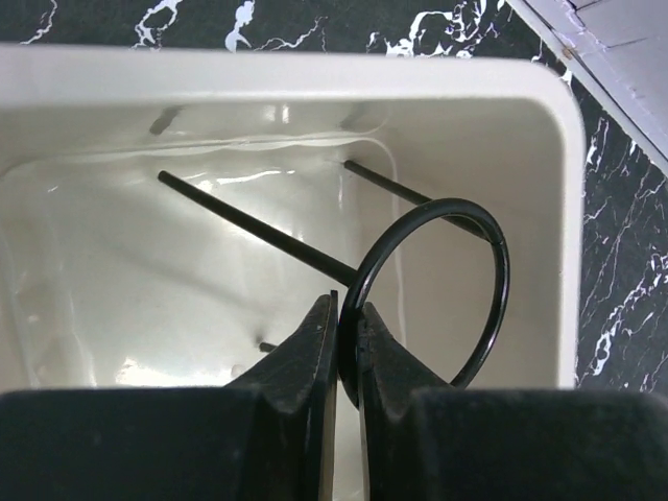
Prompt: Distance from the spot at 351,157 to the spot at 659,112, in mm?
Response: About 301mm, straight-line.

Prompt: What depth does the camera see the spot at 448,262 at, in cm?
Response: That's 23.1cm.

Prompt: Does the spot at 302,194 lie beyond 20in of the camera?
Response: No.

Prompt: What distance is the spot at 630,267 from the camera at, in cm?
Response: Close to 41.4cm.

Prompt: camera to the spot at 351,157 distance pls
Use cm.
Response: It's roughly 26.7cm from the lens.

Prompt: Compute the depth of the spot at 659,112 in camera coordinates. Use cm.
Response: Close to 37.6cm.

